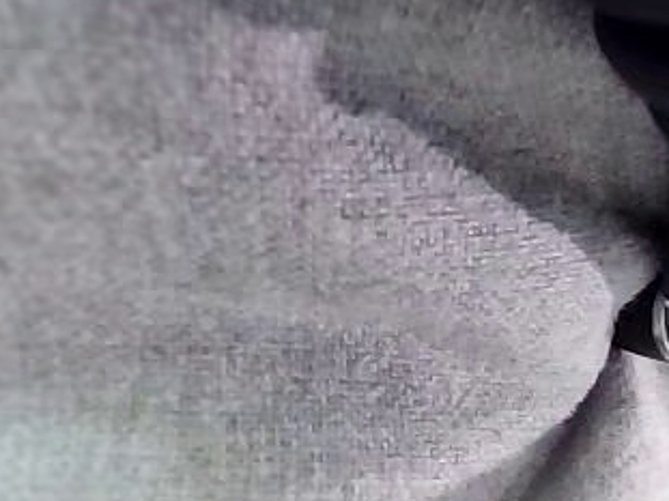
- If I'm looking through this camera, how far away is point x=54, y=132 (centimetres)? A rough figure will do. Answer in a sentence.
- In camera coordinates, point x=54, y=132 has a depth of 8cm.
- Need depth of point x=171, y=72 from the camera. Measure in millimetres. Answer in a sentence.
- In camera coordinates, point x=171, y=72 has a depth of 80mm.
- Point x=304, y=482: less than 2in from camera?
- no
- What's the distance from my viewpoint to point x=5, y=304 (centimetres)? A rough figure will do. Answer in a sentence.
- The distance between the lens and point x=5, y=304 is 9cm.
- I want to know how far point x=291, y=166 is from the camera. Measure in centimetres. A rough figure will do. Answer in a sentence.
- The camera sees point x=291, y=166 at a depth of 8cm.
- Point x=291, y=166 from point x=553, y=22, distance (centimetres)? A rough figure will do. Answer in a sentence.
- A straight line from point x=291, y=166 to point x=553, y=22 would be 4cm long.
